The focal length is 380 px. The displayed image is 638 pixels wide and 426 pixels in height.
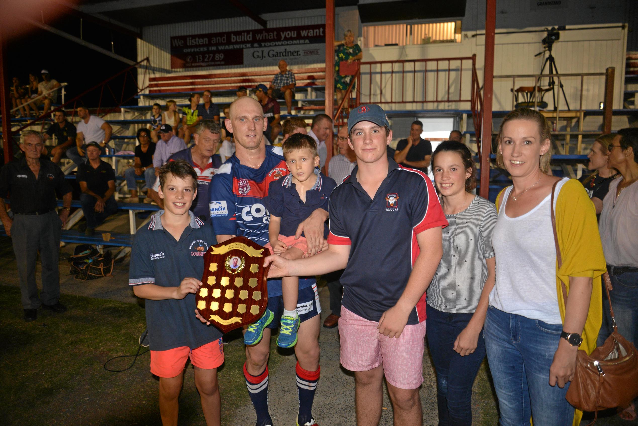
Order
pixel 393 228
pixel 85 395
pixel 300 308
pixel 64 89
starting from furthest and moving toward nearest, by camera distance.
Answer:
1. pixel 64 89
2. pixel 85 395
3. pixel 300 308
4. pixel 393 228

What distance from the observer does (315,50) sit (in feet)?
47.6

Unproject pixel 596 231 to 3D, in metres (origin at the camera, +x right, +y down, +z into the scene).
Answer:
(1.27, 0.08, 1.74)

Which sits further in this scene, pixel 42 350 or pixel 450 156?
pixel 42 350

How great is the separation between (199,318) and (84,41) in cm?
1598

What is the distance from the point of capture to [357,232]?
2.12 meters

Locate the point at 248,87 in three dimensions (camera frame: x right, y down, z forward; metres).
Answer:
(-2.78, -4.94, 15.04)

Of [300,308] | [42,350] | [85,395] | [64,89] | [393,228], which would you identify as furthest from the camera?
[64,89]

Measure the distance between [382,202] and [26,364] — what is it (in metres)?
4.23

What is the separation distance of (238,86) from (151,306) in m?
14.1

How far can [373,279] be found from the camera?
209 cm

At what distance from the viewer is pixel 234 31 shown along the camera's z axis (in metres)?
15.4

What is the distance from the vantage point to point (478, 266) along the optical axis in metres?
2.26

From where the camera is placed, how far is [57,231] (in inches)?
211

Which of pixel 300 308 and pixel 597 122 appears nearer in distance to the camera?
pixel 300 308

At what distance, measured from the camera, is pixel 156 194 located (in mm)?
6418

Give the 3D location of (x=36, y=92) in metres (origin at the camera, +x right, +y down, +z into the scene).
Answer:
(-11.73, -5.00, 15.87)

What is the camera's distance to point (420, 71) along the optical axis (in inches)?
479

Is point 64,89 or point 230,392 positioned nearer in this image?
point 230,392

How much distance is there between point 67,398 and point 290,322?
92.7 inches

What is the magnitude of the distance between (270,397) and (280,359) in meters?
0.68

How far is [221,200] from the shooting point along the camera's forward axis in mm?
2641

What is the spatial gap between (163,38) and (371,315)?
1773cm
